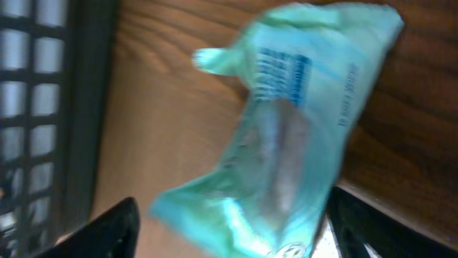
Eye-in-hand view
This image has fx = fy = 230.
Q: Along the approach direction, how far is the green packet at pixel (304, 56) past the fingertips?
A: 0.010m along the approach axis.
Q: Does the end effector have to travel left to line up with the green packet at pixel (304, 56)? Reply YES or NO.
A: NO.
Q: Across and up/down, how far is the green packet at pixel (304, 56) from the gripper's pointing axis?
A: Move 0.026m to the right and 0.060m up.
